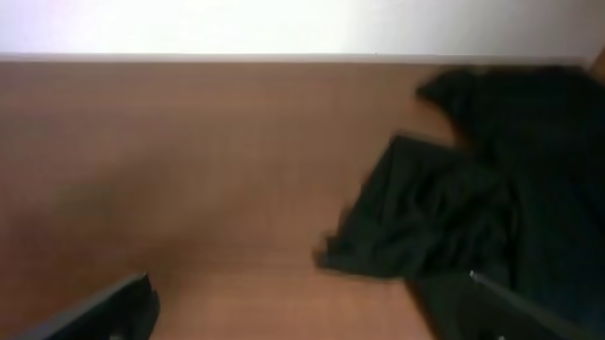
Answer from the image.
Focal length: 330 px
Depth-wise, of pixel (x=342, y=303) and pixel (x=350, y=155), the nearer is pixel (x=342, y=303).
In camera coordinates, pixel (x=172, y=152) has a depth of 451 mm.
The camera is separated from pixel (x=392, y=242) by 345 mm.
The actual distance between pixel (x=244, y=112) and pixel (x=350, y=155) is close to 180 mm.
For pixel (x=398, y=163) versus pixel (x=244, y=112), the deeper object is pixel (x=244, y=112).
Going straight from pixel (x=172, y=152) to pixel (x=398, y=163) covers 305 mm.
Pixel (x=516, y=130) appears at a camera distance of 446 mm.
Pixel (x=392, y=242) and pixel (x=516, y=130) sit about 262 mm from each other.
